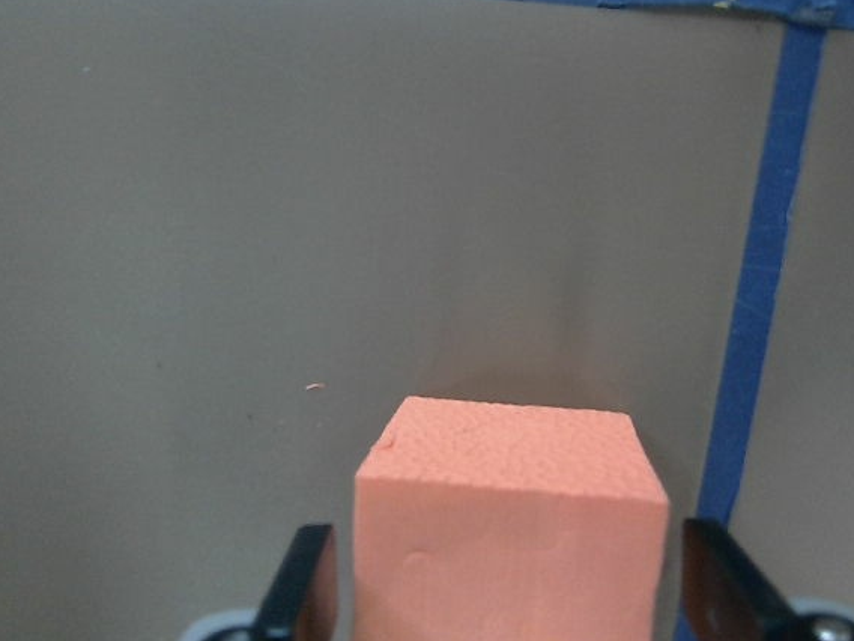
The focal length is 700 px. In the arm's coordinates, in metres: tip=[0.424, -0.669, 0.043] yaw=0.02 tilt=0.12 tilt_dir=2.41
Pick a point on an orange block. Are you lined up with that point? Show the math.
Orange block: at (508, 521)
Going straight down, the gripper lands at: (506, 548)
Error right in the image ≈ 0.001 m
Error up in the image ≈ 0.019 m
Image right, in the arm's axes = (cos(yaw), sin(yaw)) = (cos(0.02), sin(0.02)) = (1.000, 0.020)
Image up, in the arm's axes = (-sin(yaw), cos(yaw)) = (-0.020, 1.000)
Move = error right × image right + error up × image up = 0.001 × (1.000, 0.020) + 0.019 × (-0.020, 1.000) = (0.001, 0.019) m
Goal = tip + move = (0.424, -0.669) + (0.001, 0.019) = (0.425, -0.650) m
Length of the move = √(0.001² + 0.019²) = 0.019 m
Lined up (within 0.02 m)? 0.019 < 0.02, so yes
